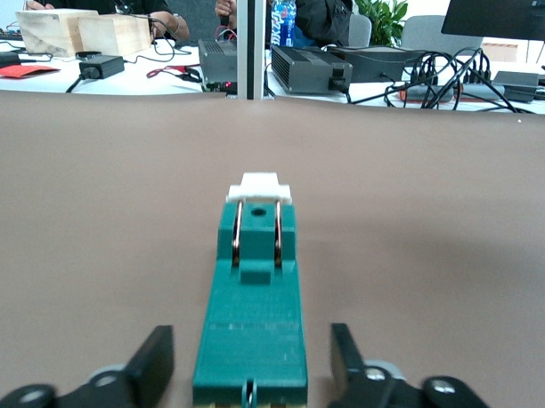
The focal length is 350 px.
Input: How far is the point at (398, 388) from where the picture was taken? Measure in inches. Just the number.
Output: 4
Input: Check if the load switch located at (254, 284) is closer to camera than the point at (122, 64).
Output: Yes
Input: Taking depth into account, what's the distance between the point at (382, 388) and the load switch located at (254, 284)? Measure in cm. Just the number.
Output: 7
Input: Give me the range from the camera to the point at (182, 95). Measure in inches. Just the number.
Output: 22
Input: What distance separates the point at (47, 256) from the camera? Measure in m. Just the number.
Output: 0.22
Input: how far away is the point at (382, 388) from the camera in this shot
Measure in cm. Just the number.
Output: 10
